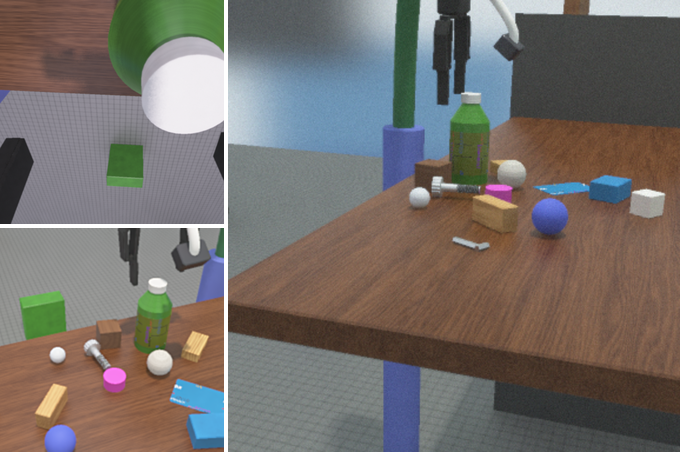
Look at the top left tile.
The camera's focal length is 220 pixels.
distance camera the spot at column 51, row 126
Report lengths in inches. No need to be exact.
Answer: The depth is 63 in.
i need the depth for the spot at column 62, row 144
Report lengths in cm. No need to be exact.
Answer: Approximately 169 cm.
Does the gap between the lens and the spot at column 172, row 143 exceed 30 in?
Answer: Yes
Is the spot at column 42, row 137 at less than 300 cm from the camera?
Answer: Yes
